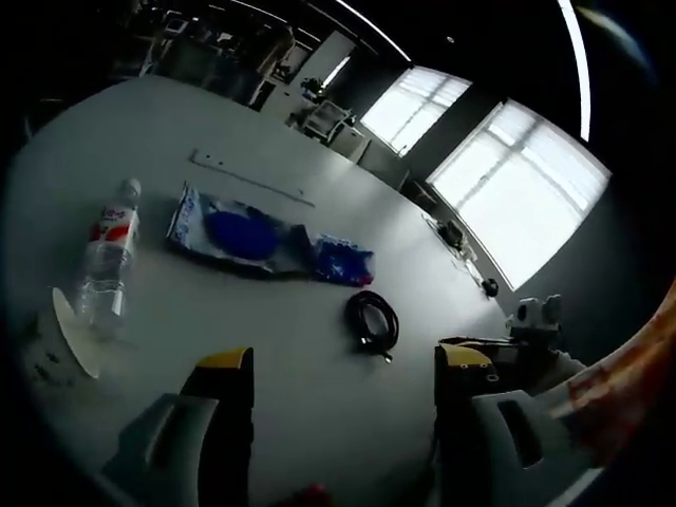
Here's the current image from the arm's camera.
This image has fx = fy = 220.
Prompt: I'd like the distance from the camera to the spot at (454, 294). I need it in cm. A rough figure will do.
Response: Approx. 76 cm.

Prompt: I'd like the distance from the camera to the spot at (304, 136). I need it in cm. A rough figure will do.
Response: Approx. 89 cm.

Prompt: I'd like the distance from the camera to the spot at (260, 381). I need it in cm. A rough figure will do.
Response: Approx. 18 cm.

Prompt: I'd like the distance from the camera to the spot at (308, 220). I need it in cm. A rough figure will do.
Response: Approx. 44 cm.

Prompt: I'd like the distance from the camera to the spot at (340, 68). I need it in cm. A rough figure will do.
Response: Approx. 433 cm.

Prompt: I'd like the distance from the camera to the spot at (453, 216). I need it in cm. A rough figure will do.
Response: Approx. 235 cm.

